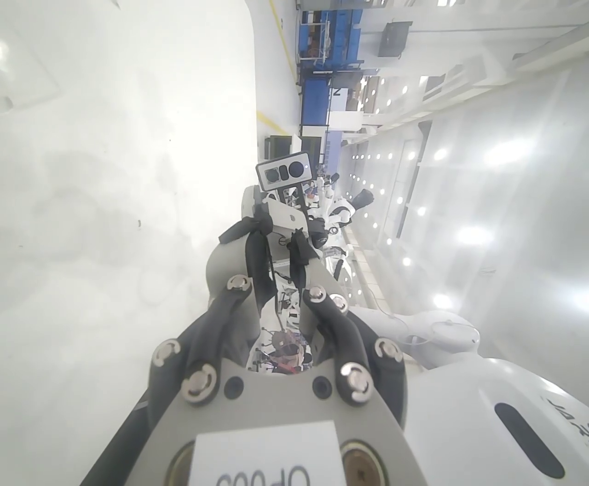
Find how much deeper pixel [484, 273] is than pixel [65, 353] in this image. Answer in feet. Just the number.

12.9

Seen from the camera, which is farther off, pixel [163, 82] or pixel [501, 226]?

pixel [501, 226]

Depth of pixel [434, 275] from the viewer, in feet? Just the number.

16.7

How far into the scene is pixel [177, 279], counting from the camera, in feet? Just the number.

1.0

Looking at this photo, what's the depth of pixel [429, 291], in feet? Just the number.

17.1

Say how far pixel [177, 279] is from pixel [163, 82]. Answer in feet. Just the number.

0.9

